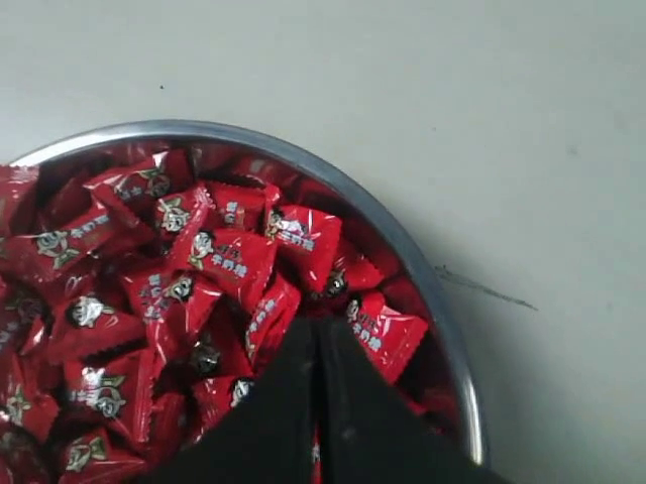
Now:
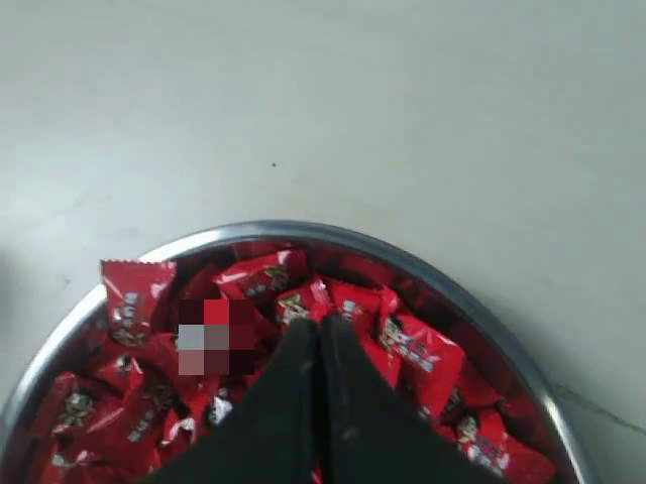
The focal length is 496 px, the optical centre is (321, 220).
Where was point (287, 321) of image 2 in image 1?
[166, 225]
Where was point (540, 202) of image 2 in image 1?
[418, 105]
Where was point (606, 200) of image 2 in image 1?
[477, 100]
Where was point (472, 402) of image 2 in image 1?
[356, 286]
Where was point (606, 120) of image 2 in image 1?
[475, 29]
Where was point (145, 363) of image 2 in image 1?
[11, 277]
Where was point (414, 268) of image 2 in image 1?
[290, 153]
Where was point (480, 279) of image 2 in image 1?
[365, 180]
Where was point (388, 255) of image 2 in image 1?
[264, 143]
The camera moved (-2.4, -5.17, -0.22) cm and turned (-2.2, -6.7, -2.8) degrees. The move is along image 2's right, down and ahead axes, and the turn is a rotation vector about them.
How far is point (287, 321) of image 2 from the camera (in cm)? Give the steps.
Match in image 1: (166, 225)
Lens distortion: small
Without the rotation = (166, 225) rotated by (2.2, 6.7, 2.8) degrees = (228, 200)
Disparity in y = 200 - 321 = -121 px
Pixels from centre = 200 - 220 = -20 px
Depth = (focal length * move down - pixels from centre * move ahead) / disparity = (496 * (-5.17) - (-20) * (-0.22)) / (-121) = (-2564.32 - 4.4) / (-121) = -2568.72 / (-121) = 21.2 cm
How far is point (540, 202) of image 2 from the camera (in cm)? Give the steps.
Match in image 1: (418, 105)
Lens distortion: small
Without the rotation = (418, 105) rotated by (2.2, 6.7, 2.8) degrees = (487, 87)
Disparity in y = 87 - 202 = -115 px
Pixels from centre = 87 - 220 = -133 px
Depth = (focal length * move down - pixels from centre * move ahead) / disparity = (496 * (-5.17) - (-133) * (-0.22)) / (-115) = (-2564.32 - 29.26) / (-115) = -2593.58 / (-115) = 22.6 cm
